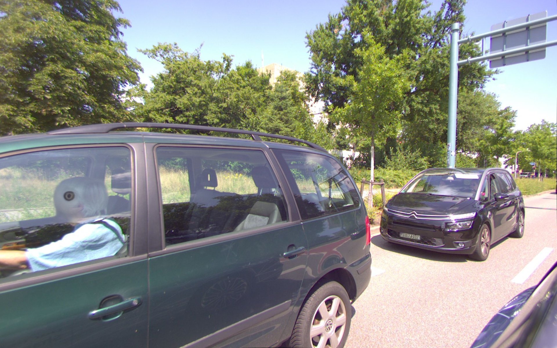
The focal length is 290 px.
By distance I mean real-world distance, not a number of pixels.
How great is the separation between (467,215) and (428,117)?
21588 millimetres

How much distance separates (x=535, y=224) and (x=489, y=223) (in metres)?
4.85

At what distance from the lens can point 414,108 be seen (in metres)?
24.3

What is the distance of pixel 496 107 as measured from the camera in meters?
38.1

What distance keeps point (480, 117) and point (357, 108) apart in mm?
32595

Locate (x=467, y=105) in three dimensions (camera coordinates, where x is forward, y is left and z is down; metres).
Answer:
(32.24, -21.60, -6.99)

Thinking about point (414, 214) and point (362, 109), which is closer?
point (414, 214)

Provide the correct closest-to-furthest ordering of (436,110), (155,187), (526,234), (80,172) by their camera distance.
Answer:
(80,172) < (155,187) < (526,234) < (436,110)

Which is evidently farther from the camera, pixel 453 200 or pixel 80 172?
pixel 453 200

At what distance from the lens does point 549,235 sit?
6917 mm

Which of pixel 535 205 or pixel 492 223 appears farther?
pixel 535 205

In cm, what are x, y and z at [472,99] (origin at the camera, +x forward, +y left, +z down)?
(3259, -2241, -781)

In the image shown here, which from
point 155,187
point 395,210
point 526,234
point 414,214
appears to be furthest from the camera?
point 526,234

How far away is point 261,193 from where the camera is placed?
3699mm

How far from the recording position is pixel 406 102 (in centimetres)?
2350

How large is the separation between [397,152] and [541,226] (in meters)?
15.1

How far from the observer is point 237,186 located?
2.27m

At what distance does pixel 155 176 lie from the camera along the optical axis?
63.9 inches

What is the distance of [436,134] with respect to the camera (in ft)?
120

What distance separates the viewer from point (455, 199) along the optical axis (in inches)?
202

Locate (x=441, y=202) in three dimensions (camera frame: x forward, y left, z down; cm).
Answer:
(516, -298, 55)

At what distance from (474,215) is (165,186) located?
5.03 metres

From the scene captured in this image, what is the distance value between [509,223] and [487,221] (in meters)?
1.51
